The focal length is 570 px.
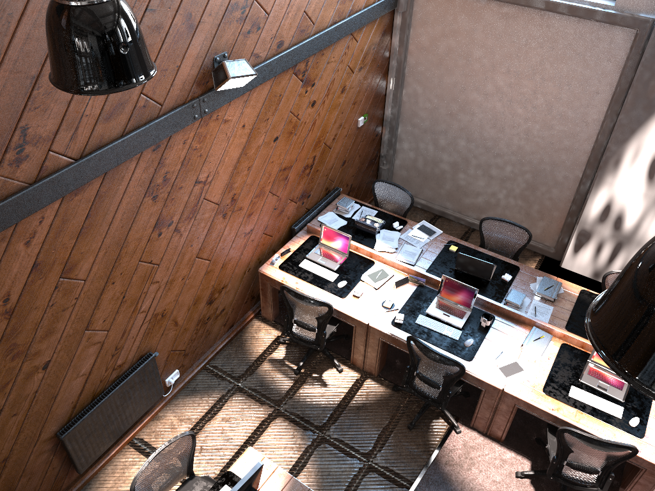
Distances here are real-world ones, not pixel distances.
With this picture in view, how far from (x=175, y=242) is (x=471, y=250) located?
332 centimetres

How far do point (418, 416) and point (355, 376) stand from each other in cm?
79

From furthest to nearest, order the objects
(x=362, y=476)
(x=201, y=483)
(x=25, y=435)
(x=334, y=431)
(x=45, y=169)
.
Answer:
(x=334, y=431)
(x=362, y=476)
(x=201, y=483)
(x=25, y=435)
(x=45, y=169)

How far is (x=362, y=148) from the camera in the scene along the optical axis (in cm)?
750

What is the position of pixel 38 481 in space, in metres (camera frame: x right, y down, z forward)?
(-2.32, 1.89, 4.56)

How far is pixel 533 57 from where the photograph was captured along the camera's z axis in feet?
20.7

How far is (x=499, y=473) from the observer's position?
204 inches

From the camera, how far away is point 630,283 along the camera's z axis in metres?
1.37

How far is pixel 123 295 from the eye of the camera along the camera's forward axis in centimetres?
459

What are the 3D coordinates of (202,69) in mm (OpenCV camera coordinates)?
(-970, -1367, 4399)

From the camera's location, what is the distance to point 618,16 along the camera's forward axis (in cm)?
559

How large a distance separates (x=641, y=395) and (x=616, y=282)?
4.26 metres

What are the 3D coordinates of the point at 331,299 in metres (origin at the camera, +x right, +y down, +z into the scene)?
(0.04, 0.55, 5.79)

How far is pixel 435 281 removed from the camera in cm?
596

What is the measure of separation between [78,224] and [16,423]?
1557 millimetres

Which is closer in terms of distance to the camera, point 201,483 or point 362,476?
point 201,483

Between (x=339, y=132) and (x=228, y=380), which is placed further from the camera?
(x=339, y=132)

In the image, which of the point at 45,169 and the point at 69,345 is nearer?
the point at 45,169

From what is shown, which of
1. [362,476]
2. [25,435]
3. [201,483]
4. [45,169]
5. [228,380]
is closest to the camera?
[45,169]

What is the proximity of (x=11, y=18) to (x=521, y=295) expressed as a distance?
4895 millimetres

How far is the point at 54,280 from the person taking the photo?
155 inches

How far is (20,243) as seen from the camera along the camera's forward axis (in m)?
3.59

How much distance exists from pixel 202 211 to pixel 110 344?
1359mm
